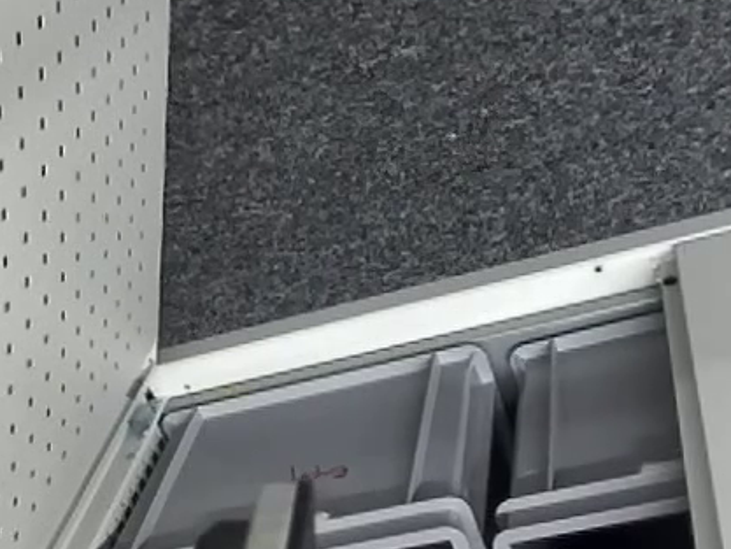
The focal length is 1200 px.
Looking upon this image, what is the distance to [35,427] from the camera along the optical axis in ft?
3.362

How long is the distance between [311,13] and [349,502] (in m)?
0.493

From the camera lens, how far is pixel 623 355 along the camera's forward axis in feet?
3.938

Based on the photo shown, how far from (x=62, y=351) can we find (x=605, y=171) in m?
0.583

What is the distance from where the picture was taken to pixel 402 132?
1.282 m

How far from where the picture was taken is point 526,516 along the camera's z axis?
1.027 metres

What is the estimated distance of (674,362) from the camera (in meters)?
1.066

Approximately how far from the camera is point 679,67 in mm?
1204

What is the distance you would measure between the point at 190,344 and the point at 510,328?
1.288 feet

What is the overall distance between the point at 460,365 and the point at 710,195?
317mm

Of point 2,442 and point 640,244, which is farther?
point 640,244

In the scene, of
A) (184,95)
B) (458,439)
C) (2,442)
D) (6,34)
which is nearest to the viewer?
(6,34)

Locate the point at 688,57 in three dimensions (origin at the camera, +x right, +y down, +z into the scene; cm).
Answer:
(31.9, -21.2, 119.7)

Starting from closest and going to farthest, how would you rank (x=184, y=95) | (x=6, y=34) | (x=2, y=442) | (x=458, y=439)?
(x=6, y=34) → (x=2, y=442) → (x=458, y=439) → (x=184, y=95)

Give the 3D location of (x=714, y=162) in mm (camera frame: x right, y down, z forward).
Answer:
(361, -114, 1241)

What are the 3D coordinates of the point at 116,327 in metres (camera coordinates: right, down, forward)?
(-0.254, 0.055, 1.236)

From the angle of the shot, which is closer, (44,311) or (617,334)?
(44,311)

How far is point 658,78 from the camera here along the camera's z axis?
1211mm

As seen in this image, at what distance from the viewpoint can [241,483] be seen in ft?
4.022

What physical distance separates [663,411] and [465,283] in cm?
31.0

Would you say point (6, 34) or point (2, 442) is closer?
point (6, 34)

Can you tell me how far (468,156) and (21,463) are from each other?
560 mm

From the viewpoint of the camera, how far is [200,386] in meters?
1.414
